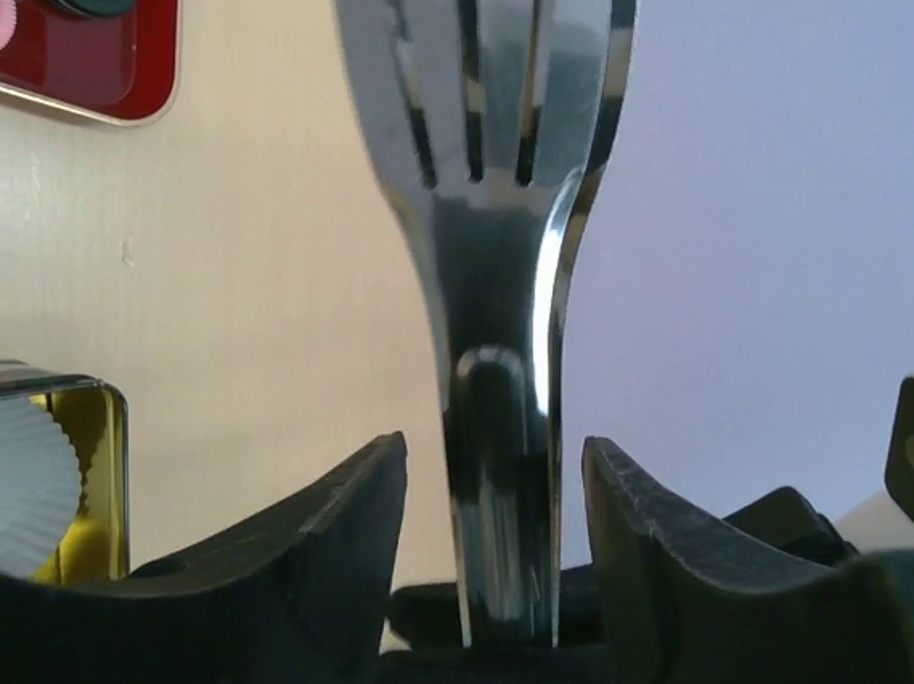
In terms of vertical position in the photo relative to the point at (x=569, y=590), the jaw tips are further up.
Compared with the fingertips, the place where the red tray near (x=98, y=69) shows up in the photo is higher.
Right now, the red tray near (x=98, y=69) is 9.9 inches from the gripper tips.
